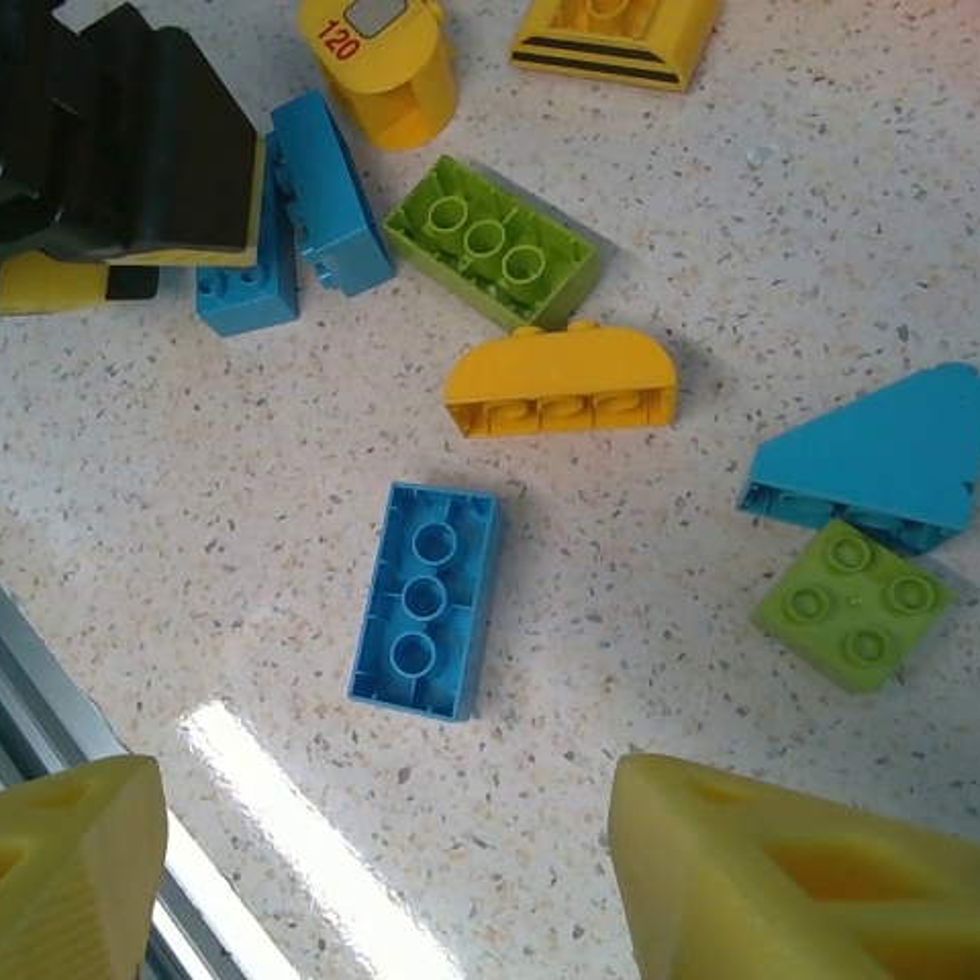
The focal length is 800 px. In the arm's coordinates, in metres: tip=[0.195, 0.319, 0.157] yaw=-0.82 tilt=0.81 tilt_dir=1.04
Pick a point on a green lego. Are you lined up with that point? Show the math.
Green lego: pixel (854, 603)
Where the gripper would land if lowered vertically: (534, 770)
Gap right in the image ≈ 0.083 m
Gap up in the image ≈ 0.039 m
Image right, in the arm's axes = (cos(yaw), sin(yaw)) = (cos(-0.82), sin(-0.82)) = (0.682, -0.731)
Image up, in the arm's axes = (-sin(yaw), cos(yaw)) = (0.731, 0.682)
Move = gap right * image right + gap up * image up = 0.083 * (0.682, -0.731) + 0.039 * (0.731, 0.682) = (0.085, -0.034) m
Target = tip + move = (0.195, 0.319) + (0.085, -0.034) = (0.280, 0.285) m
Length of the move = sqrt(0.085^2 + (-0.034)^2) = 0.092 m
Lined up (within 0.02 m)? 0.092 >= 0.02, so no
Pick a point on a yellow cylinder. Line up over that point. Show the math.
Yellow cylinder: pixel (382, 50)
Where the gripper would land if lowered vertically: (534, 770)
Gap right in the image ≈ -0.030 m
Gap up in the image ≈ 0.232 m
Image right, in the arm's axes = (cos(yaw), sin(yaw)) = (cos(-0.82), sin(-0.82)) = (0.682, -0.731)
Image up, in the arm's axes = (-sin(yaw), cos(yaw)) = (0.731, 0.682)
Move = gap right * image right + gap up * image up = -0.030 * (0.682, -0.731) + 0.232 * (0.731, 0.682) = (0.149, 0.180) m
Target = tip + move = (0.195, 0.319) + (0.149, 0.180) = (0.344, 0.499) m
Length of the move = sqrt(0.149^2 + 0.180^2) = 0.234 m
Lined up already (within 0.02 m)? 0.234 >= 0.02, so no
